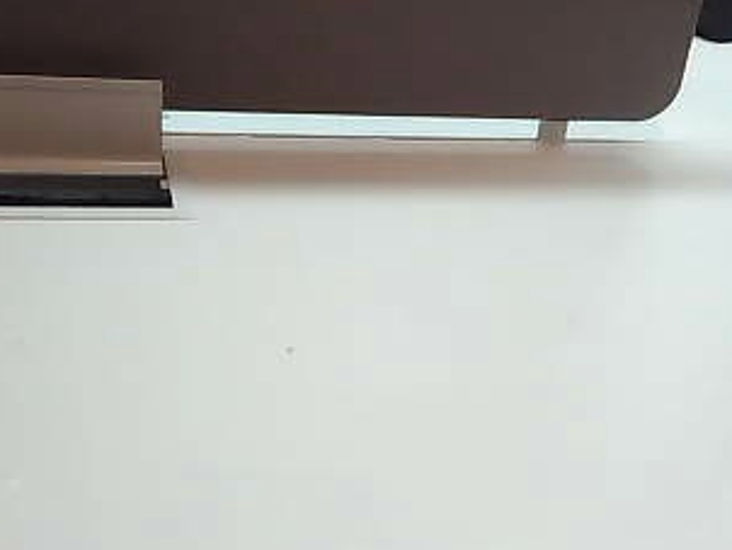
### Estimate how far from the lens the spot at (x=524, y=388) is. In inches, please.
About 21.6in from the camera.

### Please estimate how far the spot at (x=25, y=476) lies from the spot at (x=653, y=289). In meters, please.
Close to 0.387m.

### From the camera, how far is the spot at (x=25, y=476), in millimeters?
452mm or so.

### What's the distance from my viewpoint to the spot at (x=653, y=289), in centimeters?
About 66.7cm.

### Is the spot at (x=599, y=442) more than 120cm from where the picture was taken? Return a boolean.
False

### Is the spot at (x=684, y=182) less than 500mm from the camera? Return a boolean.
False

